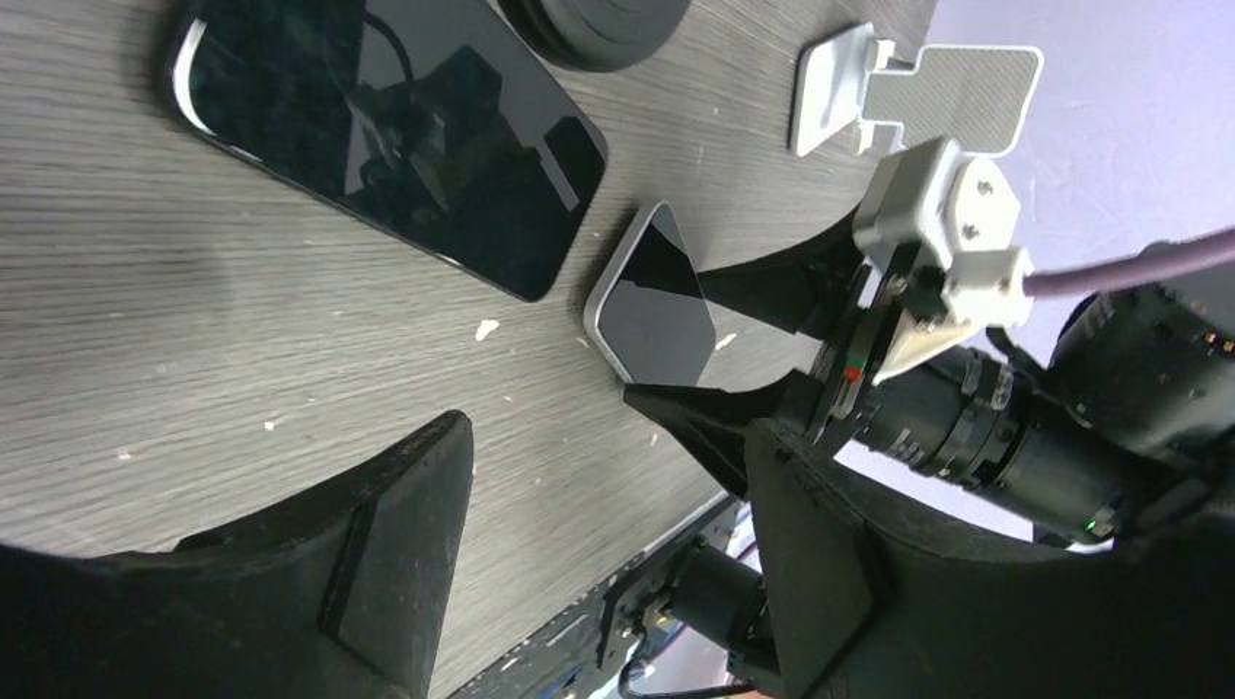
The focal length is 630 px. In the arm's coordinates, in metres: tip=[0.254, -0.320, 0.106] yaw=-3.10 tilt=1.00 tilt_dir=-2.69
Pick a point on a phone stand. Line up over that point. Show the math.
Phone stand: at (959, 95)
Where the gripper would land: (368, 326)
Error right in the image ~ 0.358 m
Error up in the image ~ 0.033 m
Image right, in the arm's axes = (cos(yaw), sin(yaw)) = (cos(-3.10), sin(-3.10)) = (-0.999, -0.042)
Image up, in the arm's axes = (-sin(yaw), cos(yaw)) = (0.042, -0.999)
Move = error right * image right + error up * image up = 0.358 * (-0.999, -0.042) + 0.033 * (0.042, -0.999) = (-0.356, -0.048) m
New position = tip + move = (0.254, -0.320) + (-0.356, -0.048) = (-0.102, -0.368) m
Length of the move = sqrt((-0.356)**2 + (-0.048)**2) = 0.359 m
Lined up before the move (within 0.02 m)? 0.359 >= 0.02, so no
